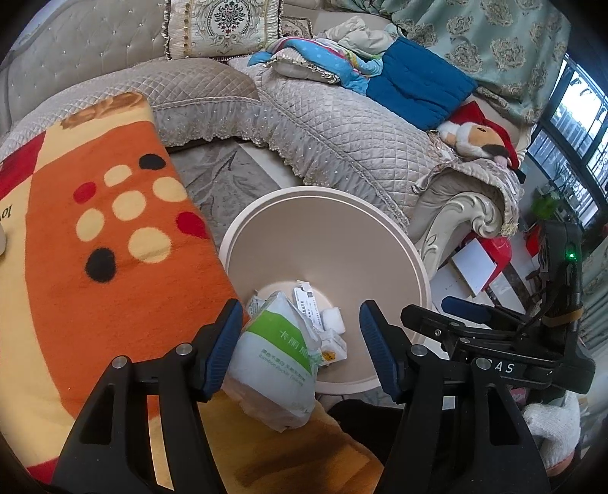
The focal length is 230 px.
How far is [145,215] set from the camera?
155 millimetres

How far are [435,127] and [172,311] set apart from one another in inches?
39.98

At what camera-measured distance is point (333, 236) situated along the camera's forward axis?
15.15 inches

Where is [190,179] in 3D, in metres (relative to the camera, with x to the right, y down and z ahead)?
(-0.453, -0.285, 0.858)

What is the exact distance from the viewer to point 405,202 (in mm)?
566

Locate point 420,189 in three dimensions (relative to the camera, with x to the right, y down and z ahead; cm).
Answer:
(30.9, -15.3, 53.7)

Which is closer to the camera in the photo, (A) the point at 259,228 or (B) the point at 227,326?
(B) the point at 227,326

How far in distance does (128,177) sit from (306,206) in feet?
0.780

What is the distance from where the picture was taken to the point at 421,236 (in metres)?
0.607

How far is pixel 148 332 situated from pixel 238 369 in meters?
0.069

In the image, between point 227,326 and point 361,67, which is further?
point 361,67

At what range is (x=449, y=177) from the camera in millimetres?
472

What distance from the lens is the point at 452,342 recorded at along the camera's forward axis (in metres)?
0.114

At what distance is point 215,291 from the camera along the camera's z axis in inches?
5.60

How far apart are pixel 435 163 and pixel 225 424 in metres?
0.760

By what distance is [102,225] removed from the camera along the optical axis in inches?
5.47

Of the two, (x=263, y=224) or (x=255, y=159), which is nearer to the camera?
(x=263, y=224)
